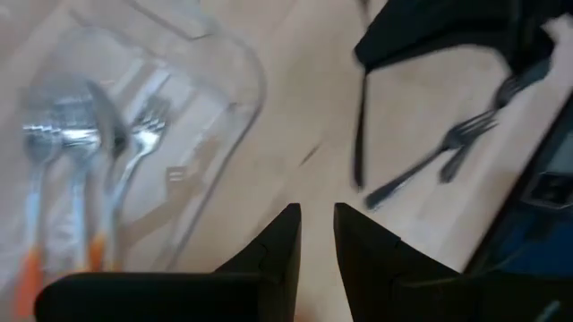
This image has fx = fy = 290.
[request] what is distance of the dark fork handle at pixel (387, 190) to the camera
[A] 8.7 cm
[B] 30.5 cm
[C] 16.3 cm
[reply] B
[request] The silver fork at pixel (149, 123) closer than 10 cm to the fingertips?
[A] Yes
[B] No
[reply] B
[request] How far should the hand move laterally to line up with the dark fork handle at pixel (387, 190)?
[A] 9.2 cm to the left
[B] 9.2 cm to the right
[reply] B
